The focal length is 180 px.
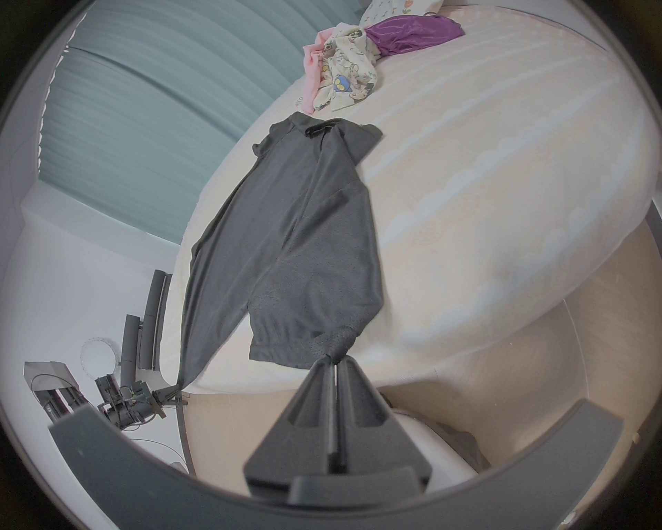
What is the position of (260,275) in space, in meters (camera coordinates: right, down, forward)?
(-0.086, 0.013, 0.212)

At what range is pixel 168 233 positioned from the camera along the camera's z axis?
6.434 feet

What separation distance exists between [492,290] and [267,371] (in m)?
0.219

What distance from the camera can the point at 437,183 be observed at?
0.394 feet

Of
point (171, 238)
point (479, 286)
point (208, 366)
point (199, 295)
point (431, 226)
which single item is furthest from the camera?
point (171, 238)

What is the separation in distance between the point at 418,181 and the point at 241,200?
14.81 inches

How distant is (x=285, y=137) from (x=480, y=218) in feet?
1.353

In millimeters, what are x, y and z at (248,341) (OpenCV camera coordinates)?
(-102, 93, 199)

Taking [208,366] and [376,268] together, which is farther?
[208,366]

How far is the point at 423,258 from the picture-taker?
11.3cm

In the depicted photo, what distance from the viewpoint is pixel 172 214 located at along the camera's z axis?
1.762m

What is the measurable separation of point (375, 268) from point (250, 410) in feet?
3.672

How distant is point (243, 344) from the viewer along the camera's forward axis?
20.4 centimetres

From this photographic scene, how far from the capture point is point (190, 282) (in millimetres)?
427

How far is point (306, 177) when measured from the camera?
0.755ft

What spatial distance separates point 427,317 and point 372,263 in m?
0.054

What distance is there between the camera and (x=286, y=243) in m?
0.185

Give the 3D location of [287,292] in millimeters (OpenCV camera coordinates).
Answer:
(-41, 25, 164)

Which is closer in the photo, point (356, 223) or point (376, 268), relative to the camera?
point (376, 268)

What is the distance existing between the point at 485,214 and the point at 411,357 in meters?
0.110

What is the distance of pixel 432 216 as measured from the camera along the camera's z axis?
0.116 m

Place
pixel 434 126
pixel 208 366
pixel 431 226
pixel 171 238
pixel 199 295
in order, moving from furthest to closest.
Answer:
pixel 171 238 → pixel 199 295 → pixel 208 366 → pixel 434 126 → pixel 431 226

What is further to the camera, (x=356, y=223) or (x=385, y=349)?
(x=356, y=223)
